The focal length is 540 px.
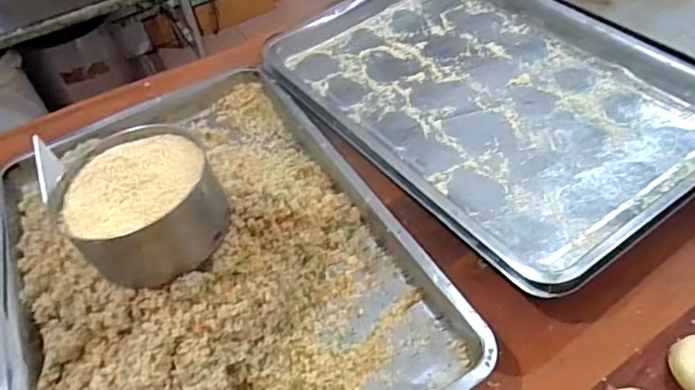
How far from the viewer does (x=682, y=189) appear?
0.524 meters

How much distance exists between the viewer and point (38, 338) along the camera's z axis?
56.6 cm

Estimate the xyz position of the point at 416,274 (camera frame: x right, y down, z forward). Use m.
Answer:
(0.072, 0.083, 0.566)

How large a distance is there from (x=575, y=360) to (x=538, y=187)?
20.0cm

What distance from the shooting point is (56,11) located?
5.054ft

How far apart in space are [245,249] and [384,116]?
0.310 metres

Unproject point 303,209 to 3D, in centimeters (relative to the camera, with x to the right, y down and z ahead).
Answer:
(-4.7, 1.6, 59.0)

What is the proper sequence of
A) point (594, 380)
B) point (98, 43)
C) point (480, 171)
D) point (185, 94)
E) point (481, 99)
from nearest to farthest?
point (594, 380) → point (480, 171) → point (481, 99) → point (185, 94) → point (98, 43)

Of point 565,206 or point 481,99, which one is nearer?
point 565,206

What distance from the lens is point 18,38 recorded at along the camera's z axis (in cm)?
152.5

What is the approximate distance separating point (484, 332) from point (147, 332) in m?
0.297

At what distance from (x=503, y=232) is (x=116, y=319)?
0.388 m

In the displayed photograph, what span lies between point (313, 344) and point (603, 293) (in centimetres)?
30.2

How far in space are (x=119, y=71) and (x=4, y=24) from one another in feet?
1.617

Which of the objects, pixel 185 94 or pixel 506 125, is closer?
pixel 506 125

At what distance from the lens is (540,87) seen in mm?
737

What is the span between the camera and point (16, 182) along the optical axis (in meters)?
0.747

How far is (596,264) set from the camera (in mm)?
485

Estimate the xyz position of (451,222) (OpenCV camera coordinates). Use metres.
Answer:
(0.109, 0.029, 0.561)

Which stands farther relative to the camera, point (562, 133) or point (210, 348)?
point (562, 133)

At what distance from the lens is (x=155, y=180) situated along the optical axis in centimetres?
51.8

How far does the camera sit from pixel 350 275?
0.599 meters

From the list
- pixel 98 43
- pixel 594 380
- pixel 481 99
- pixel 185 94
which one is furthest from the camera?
pixel 98 43
